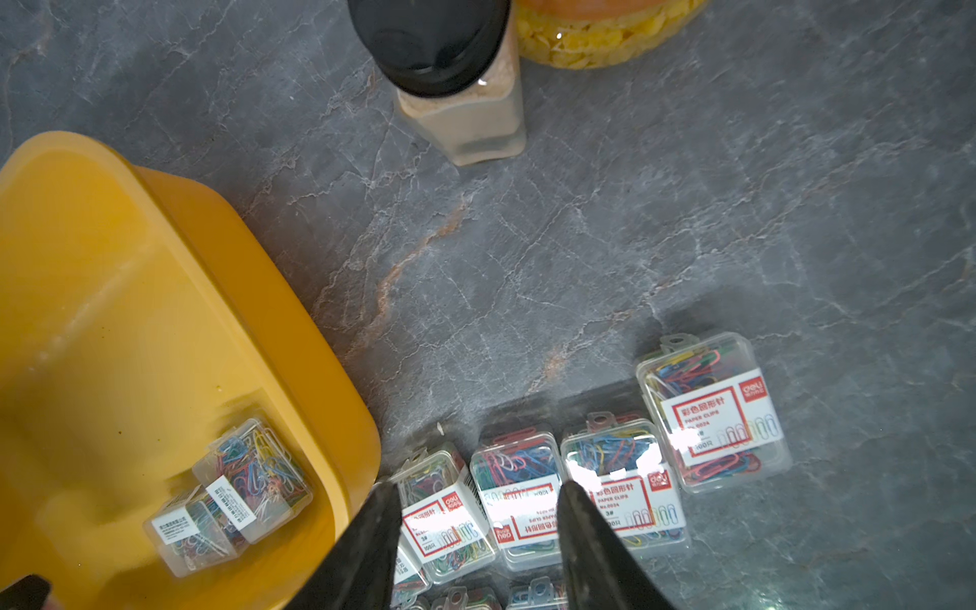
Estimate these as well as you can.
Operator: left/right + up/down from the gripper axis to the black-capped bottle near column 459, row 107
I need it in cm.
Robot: Shift 0.7 centimetres to the left and 9.2 centimetres up.
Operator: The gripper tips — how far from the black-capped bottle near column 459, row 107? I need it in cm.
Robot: Distance is 11.3 centimetres.
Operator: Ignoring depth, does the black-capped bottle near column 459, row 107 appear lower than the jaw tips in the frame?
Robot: No.
